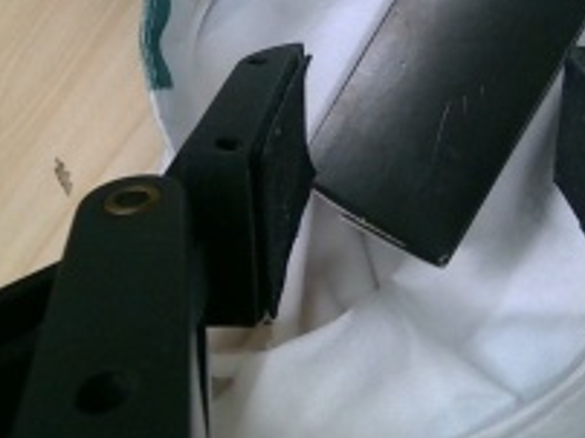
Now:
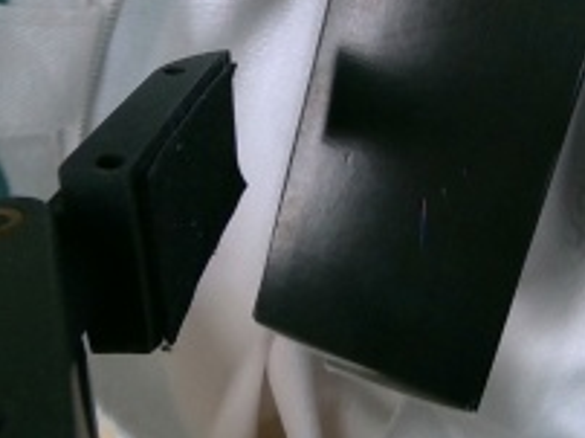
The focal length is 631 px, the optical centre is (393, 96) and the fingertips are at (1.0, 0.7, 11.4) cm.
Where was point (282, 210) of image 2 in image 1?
[343, 92]
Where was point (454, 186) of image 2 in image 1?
[456, 115]
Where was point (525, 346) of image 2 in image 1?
[472, 289]
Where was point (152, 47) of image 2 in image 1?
out of view
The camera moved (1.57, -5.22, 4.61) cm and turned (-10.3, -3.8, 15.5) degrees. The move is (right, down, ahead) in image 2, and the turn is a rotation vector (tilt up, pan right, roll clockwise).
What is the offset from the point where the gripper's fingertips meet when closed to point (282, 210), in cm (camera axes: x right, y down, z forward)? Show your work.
Match in image 1: (343, 92)
Lens distortion: small
Without the rotation = (343, 92) rotated by (10.3, 3.8, -15.5) degrees = (369, -13)
Disparity in y = -13 - 210 = -223 px
Pixels from centre = -13 - 96 = -109 px
Depth = (focal length * move down - pixels from centre * move ahead) / disparity = (631 * (-5.22) - (-109) * 4.61) / (-223) = (-3293.82 - (-502.49)) / (-223) = -2791.33 / (-223) = 12.5 cm
Right of the camera = (x - centre x) * depth / focal length = (282 - 393) * 12.5 / 631 = -2.2 cm
Down from the camera = (y - centre y) * depth / focal length = (210 - 96) * 12.5 / 631 = 2.3 cm
Offset = (right, down, depth) - fingertips = (-2.2, 2.3, 12.5) - (1.0, 0.7, 11.4) = (-3.2, 1.6, 1.1) cm
If I closed now, would that point be between the fingertips? maybe
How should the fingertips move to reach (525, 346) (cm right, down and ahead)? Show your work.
Match in image 1: (472, 289)
Lens distortion: small
Without the rotation = (472, 289) rotated by (10.3, 3.8, -15.5) degrees = (544, 140)
Disparity in y = 140 - 346 = -206 px
Pixels from centre = 140 - 96 = 44 px
Depth = (focal length * move down - pixels from centre * move ahead) / disparity = (631 * (-5.22) - 44 * 4.61) / (-206) = (-3293.82 - 202.84) / (-206) = -3496.66 / (-206) = 17.0 cm
Right of the camera = (x - centre x) * depth / focal length = (525 - 393) * 17.0 / 631 = 3.6 cm
Down from the camera = (y - centre y) * depth / focal length = (346 - 96) * 17.0 / 631 = 6.7 cm
Offset = (right, down, depth) - fingertips = (3.6, 6.7, 17.0) - (1.0, 0.7, 11.4) = (2.6, 6.0, 5.6) cm
If I closed now, would that point be between the fingertips? no
